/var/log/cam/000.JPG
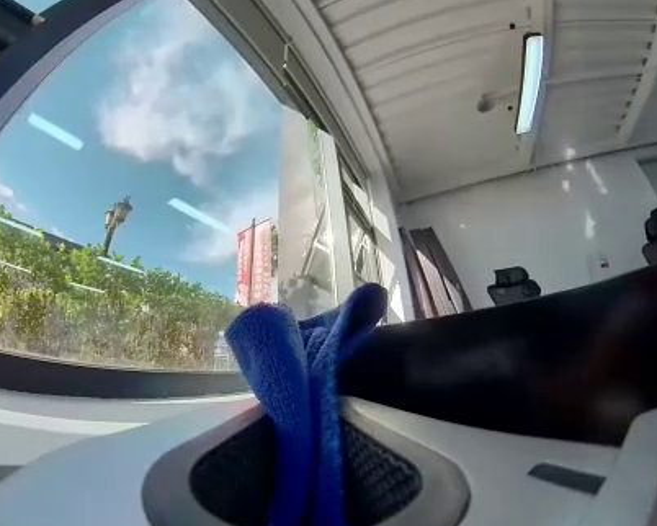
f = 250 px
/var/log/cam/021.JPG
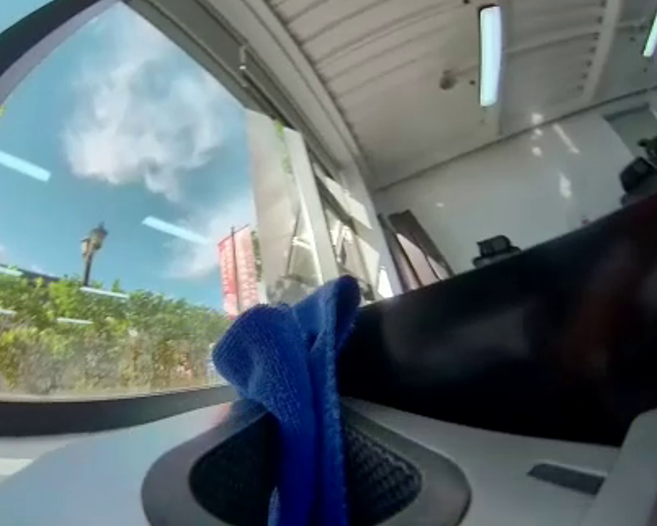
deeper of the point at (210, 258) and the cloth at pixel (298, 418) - The point at (210, 258).
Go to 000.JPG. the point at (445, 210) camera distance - 3.55m.
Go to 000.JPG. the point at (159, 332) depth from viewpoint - 0.50m.
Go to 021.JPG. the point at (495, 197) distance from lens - 3.14m.
